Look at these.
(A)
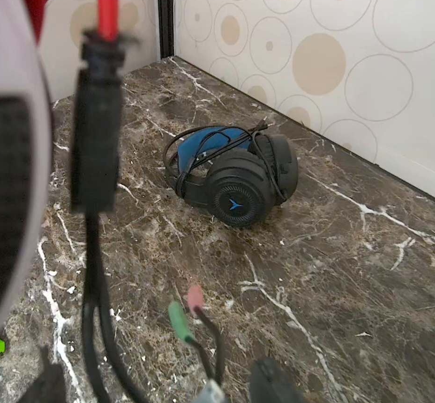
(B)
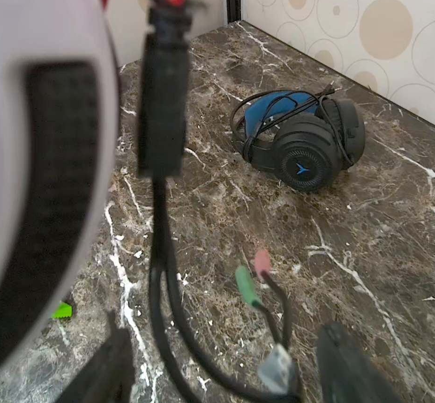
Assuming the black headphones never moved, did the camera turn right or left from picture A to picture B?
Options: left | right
left
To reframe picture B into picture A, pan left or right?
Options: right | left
right
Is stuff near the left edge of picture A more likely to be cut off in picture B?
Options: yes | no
no
